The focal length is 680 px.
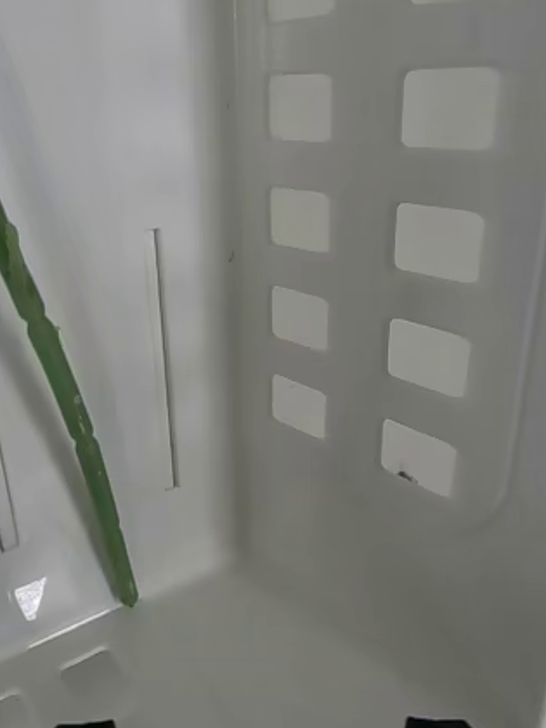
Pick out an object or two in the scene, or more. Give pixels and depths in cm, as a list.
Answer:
- green stem (9, 260): 14.6 cm

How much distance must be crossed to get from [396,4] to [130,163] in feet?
0.214

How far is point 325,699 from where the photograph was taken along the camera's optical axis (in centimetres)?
16.9

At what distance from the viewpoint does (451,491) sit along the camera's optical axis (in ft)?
0.499

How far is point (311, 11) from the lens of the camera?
0.481 ft

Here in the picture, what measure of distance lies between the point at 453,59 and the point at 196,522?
13.8 centimetres

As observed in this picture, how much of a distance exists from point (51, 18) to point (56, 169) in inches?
1.15

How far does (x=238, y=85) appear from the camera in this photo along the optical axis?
0.543 feet

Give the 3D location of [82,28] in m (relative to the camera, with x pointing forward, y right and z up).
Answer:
(0.143, -0.040, 0.070)

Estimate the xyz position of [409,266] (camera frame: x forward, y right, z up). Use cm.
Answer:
(14.5, 2.8, 2.0)

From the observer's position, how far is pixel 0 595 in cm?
16.6

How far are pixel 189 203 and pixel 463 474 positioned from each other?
0.301 ft

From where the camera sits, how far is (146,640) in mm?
183

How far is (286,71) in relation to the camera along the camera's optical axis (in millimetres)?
155

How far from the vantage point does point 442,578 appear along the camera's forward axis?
6.29 inches

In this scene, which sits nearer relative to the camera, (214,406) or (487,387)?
(487,387)
